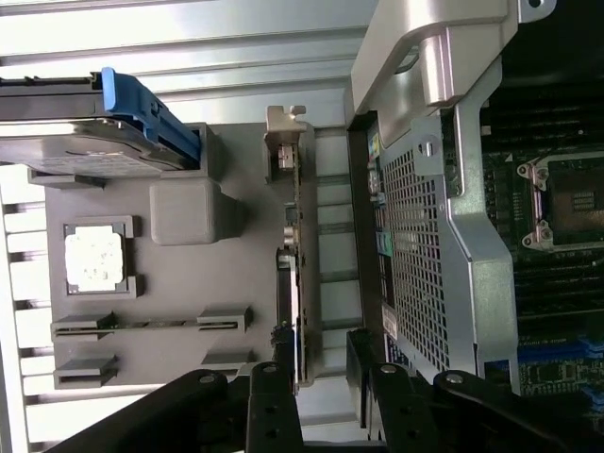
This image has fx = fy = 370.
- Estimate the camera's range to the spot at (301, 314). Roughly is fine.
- about 227mm
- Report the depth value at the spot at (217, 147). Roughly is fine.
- about 287mm
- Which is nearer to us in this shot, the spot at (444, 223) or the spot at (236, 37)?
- the spot at (444, 223)
